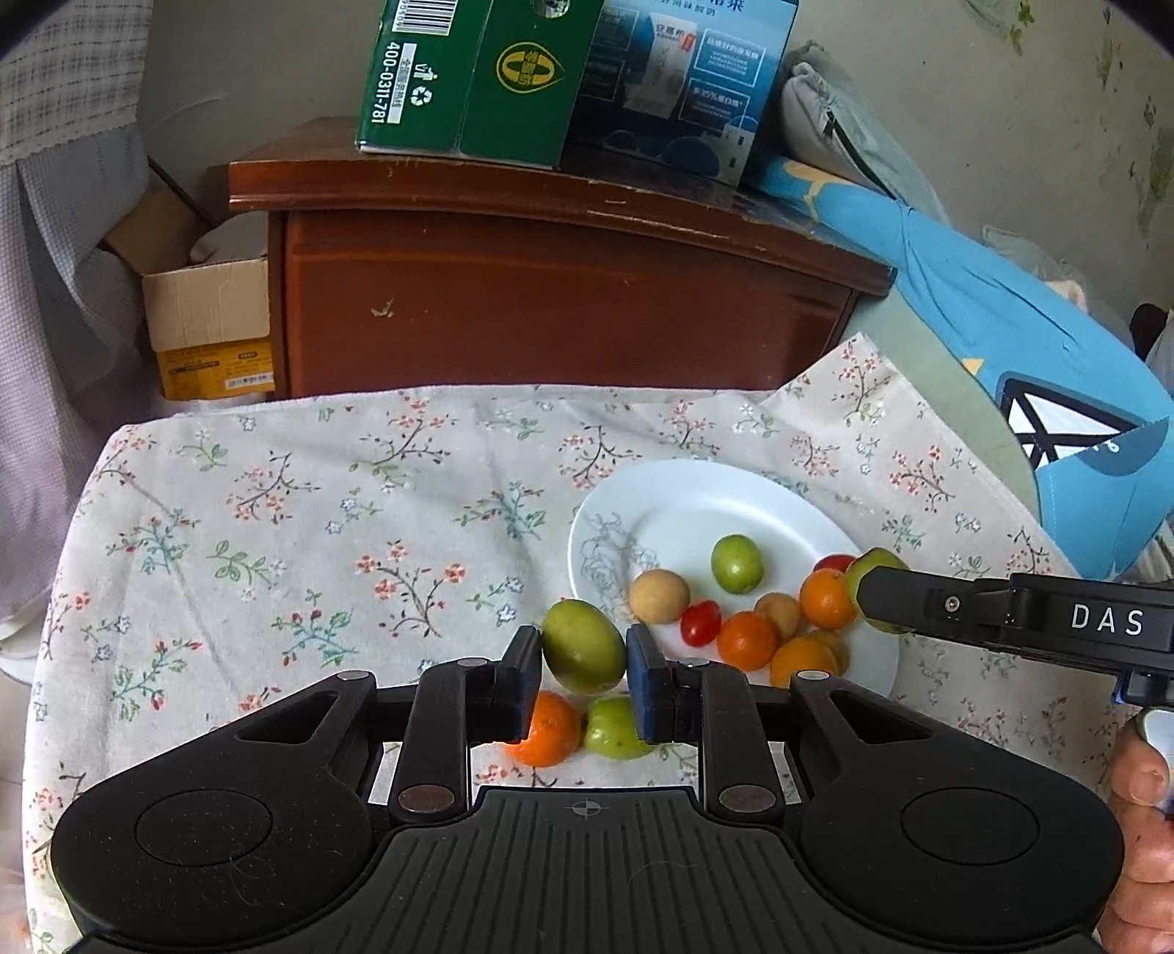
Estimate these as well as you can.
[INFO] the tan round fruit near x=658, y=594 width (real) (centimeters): 3.0
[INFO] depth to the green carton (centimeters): 21.3
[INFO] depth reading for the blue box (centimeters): 41.8
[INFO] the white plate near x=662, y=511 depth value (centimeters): 32.8
